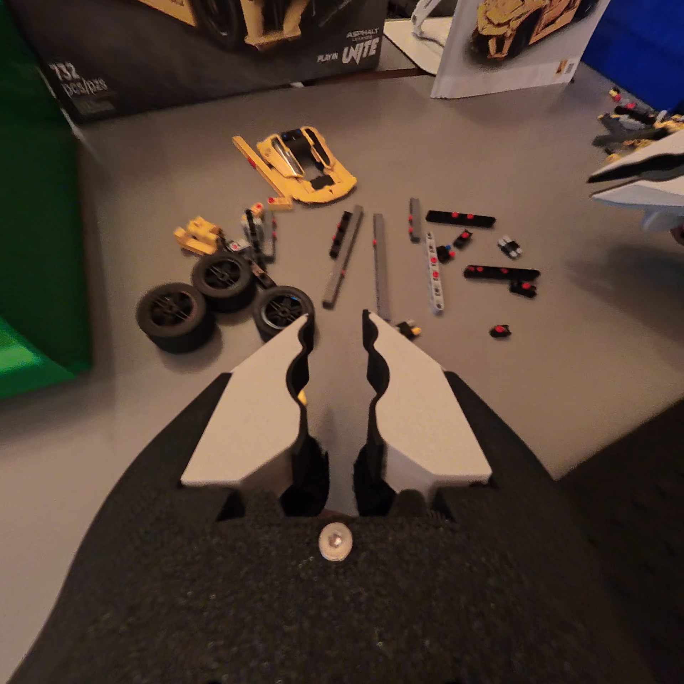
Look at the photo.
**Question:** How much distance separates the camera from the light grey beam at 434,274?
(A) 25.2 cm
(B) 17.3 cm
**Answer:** A

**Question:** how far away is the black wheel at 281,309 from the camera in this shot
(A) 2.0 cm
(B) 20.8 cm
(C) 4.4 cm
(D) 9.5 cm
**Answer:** B

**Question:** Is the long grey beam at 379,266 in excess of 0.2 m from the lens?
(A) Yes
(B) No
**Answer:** A

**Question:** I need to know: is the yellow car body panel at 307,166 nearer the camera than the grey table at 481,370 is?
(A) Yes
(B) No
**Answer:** B

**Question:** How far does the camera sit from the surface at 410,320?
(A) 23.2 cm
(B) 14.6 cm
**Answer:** A

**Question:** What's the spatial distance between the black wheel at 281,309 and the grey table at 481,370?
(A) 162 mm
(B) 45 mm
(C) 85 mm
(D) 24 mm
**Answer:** A

